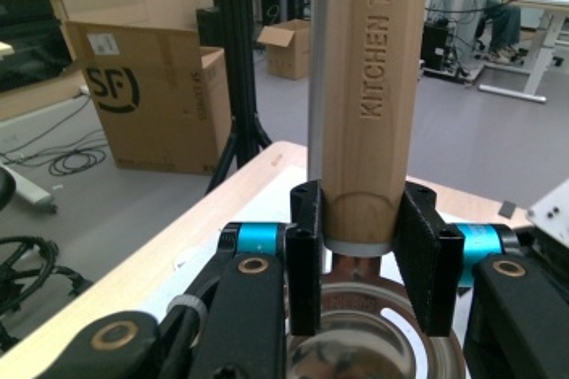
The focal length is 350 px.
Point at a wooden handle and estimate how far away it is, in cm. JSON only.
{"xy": [374, 28], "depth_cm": 8.4}
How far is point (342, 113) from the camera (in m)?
0.091
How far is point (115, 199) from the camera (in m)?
1.482
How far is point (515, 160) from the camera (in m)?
2.004
